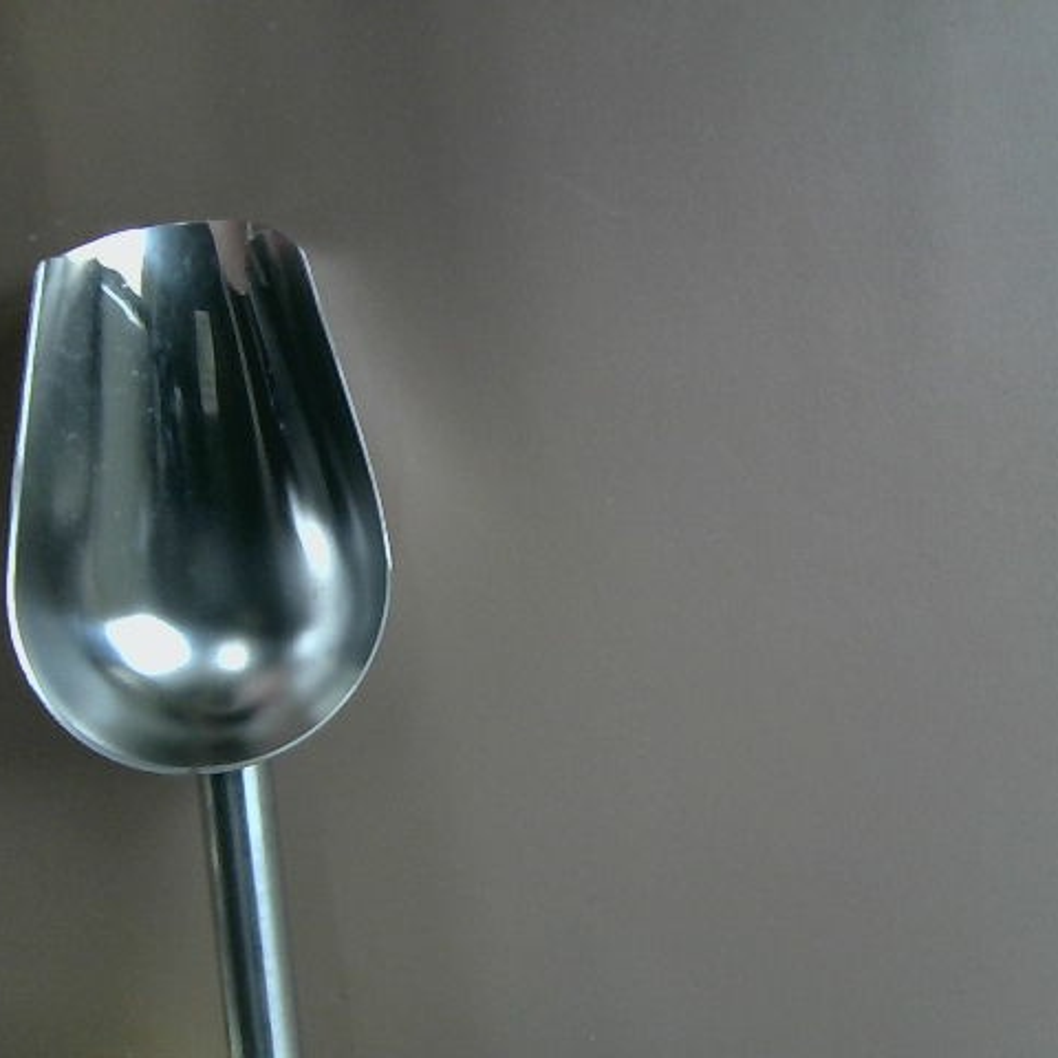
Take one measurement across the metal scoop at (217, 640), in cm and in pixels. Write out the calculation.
True size ~ 9.0 cm
Endpoints: (14, 640), (375, 640)
Size in pixels = 375 - 14 = 361 px
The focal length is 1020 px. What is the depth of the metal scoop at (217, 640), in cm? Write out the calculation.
Distance = focal length * true size / size in pixels = 1020 * 9.0 / 361 = 25.4 cm
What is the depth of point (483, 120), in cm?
28.6
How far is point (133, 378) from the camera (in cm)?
27.3
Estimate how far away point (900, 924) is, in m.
0.337
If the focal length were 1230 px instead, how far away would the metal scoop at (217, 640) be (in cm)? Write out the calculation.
Distance = focal length * true size / size in pixels = 1230 * 9.0 / 361 = 30.7 cm
